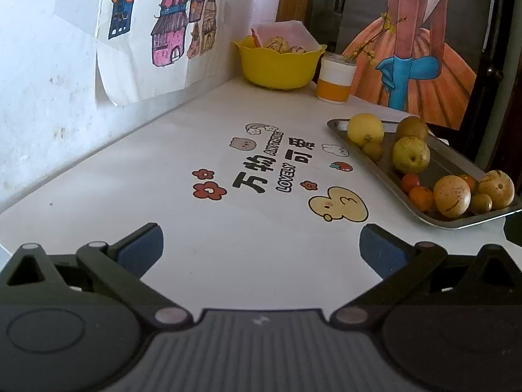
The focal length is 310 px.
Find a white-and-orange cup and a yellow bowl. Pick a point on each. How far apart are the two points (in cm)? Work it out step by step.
White-and-orange cup: at (336, 77), depth ≈ 64.7 cm
Yellow bowl: at (266, 68), depth ≈ 63.4 cm
Offset across the image ≈ 15.3 cm
Depth offset = 64.7 − 63.4 = 1.3 cm
Total distance = √(offset across the image² + depth offset²) = √(15.3² + 1.3²) = 15.4 cm
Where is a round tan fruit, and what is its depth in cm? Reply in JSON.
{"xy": [495, 184], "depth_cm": 29.4}
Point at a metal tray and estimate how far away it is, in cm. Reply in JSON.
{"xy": [446, 161], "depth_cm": 43.1}
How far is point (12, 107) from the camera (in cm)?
17.7
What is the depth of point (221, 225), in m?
0.23
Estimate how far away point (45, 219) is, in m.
0.18
